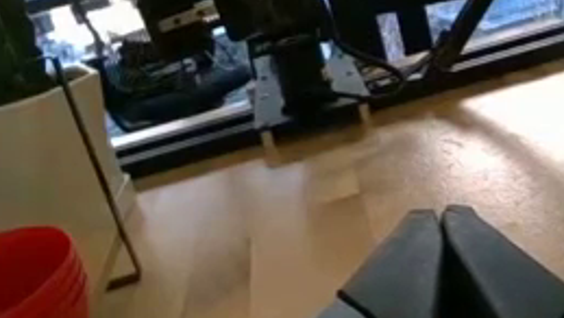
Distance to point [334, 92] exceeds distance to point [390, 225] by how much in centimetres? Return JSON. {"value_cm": 23.2}
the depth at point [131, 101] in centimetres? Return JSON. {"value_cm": 288.5}
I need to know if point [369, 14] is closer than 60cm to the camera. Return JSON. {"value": false}
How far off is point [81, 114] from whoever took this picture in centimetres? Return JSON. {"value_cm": 61.1}
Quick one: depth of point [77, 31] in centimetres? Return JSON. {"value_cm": 357.6}
